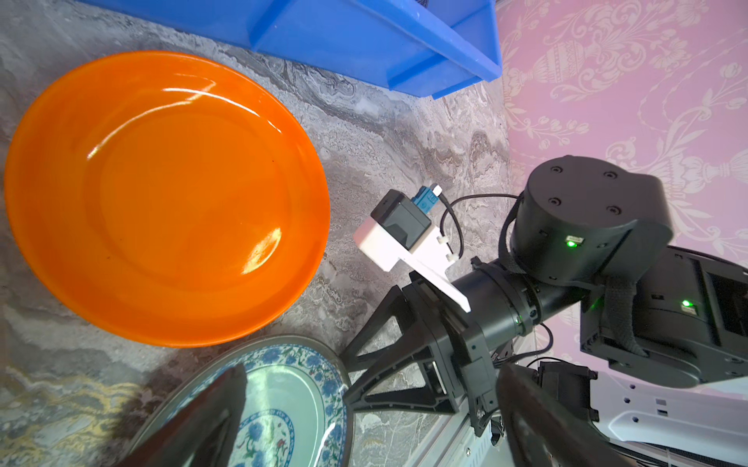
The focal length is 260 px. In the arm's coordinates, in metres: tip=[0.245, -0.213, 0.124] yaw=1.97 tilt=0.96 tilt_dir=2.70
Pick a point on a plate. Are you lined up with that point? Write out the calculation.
Plate: pixel (167, 200)
Going straight down, the gripper lands at: (253, 332)
Offset right in the image ≈ -0.044 m
Offset up in the image ≈ 0.071 m
Image right, in the arm's axes = (cos(yaw), sin(yaw)) = (cos(1.97), sin(1.97)) = (-0.389, 0.921)
Image up, in the arm's axes = (-sin(yaw), cos(yaw)) = (-0.921, -0.389)
Move = offset right × image right + offset up × image up = -0.044 × (-0.389, 0.921) + 0.071 × (-0.921, -0.389) = (-0.048, -0.068) m
Goal = tip + move = (0.245, -0.213) + (-0.048, -0.068) = (0.197, -0.281) m
Distance to move = √((-0.048)² + (-0.068)²) = 0.083 m
Lined up (within 0.02 m)? 0.083 ≥ 0.02, so no
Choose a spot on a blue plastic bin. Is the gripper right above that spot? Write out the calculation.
Blue plastic bin: pixel (432, 43)
Going straight down, the gripper lands at: (253, 332)
Offset right in the image ≈ 0.093 m
Offset up in the image ≈ 0.191 m
Image right, in the arm's axes = (cos(yaw), sin(yaw)) = (cos(1.97), sin(1.97)) = (-0.389, 0.921)
Image up, in the arm's axes = (-sin(yaw), cos(yaw)) = (-0.921, -0.389)
Move = offset right × image right + offset up × image up = 0.093 × (-0.389, 0.921) + 0.191 × (-0.921, -0.389) = (-0.212, 0.011) m
Goal = tip + move = (0.245, -0.213) + (-0.212, 0.011) = (0.033, -0.202) m
Distance to move = √((-0.212)² + 0.011²) = 0.212 m
Lined up (within 0.02 m)? 0.212 ≥ 0.02, so no
